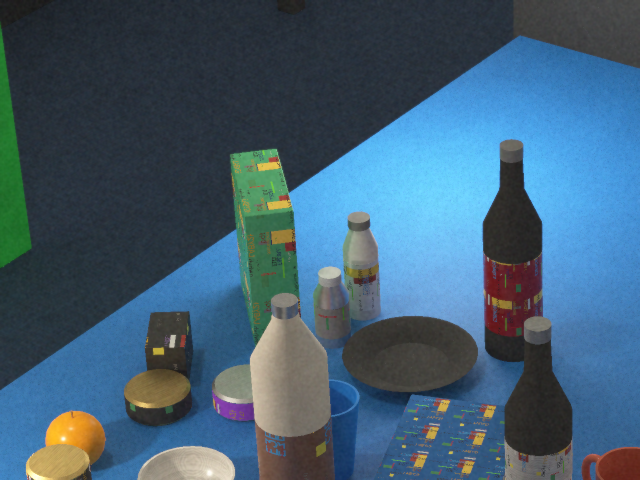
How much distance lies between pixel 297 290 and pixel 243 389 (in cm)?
17.2

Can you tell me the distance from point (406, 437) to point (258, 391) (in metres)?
0.28

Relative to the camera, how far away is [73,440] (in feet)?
9.16

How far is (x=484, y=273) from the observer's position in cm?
294.7

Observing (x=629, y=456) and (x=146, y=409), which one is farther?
(x=146, y=409)

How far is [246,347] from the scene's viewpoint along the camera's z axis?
9.993 feet

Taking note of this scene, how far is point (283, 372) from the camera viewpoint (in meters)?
2.56

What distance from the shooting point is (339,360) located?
9.868 feet

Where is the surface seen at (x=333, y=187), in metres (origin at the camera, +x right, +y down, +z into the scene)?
(0.020, -0.078, 3.398)

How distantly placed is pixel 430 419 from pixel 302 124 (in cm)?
249.2

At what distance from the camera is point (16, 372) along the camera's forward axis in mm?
4466

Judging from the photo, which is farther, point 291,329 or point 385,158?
point 385,158

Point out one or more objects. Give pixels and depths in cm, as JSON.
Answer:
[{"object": "bottle", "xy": [291, 398], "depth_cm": 257.8}]

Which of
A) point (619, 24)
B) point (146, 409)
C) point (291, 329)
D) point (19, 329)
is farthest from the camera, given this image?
point (19, 329)

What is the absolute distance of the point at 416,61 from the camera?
5517mm

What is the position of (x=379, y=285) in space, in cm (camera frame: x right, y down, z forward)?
(8.0, 6.1, 308.0)

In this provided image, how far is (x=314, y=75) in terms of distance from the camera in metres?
5.48

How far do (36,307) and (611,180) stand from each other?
1652mm
